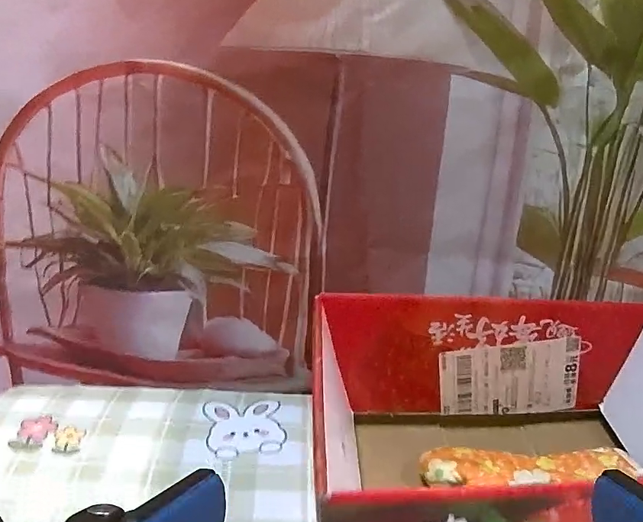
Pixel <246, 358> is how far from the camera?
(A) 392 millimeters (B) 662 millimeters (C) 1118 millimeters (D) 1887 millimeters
B
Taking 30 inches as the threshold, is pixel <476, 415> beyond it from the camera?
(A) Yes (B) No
B
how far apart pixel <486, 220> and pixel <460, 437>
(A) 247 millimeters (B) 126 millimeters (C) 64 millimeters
A
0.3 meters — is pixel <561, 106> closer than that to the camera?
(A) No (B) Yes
A
